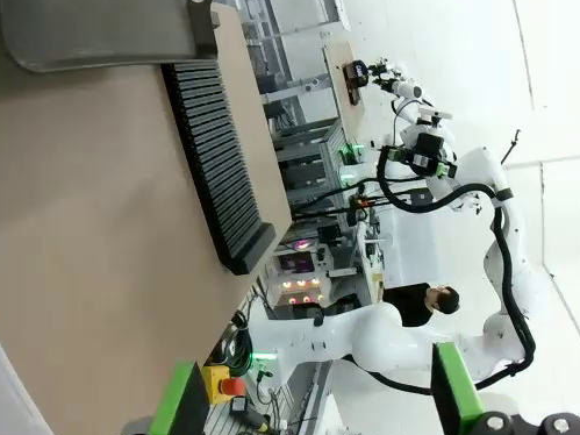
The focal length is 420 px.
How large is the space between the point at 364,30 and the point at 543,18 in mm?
1873

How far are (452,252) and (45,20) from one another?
4822 mm

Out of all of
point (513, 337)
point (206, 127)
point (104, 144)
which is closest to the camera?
point (104, 144)

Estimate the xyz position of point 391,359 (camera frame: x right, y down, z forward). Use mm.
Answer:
(230, 324, 906)

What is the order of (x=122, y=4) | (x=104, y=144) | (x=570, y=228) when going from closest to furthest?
(x=122, y=4), (x=104, y=144), (x=570, y=228)

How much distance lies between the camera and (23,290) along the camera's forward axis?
1.145 ft

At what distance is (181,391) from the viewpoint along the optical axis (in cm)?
11.6

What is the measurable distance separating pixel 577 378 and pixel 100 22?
3961mm

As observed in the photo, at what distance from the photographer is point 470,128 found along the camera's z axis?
13.440 feet

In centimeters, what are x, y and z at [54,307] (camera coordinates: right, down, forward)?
(-24.5, 8.9, 38.2)

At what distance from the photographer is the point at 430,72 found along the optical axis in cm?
395.8

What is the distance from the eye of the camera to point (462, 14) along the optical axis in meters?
3.61

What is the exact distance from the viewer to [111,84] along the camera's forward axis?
518 mm

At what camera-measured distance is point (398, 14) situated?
378.9cm

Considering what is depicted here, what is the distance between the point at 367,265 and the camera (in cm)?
279.7

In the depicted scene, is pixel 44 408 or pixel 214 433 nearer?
pixel 44 408

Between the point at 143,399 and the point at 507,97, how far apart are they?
14.431 ft

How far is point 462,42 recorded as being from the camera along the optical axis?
12.251ft

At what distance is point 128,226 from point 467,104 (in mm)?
4193

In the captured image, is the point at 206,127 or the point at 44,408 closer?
the point at 44,408

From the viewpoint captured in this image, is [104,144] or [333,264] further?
[333,264]

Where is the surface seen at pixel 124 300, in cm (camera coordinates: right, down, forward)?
(-20.8, 10.2, 49.4)

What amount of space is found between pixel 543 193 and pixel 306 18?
3.19 metres
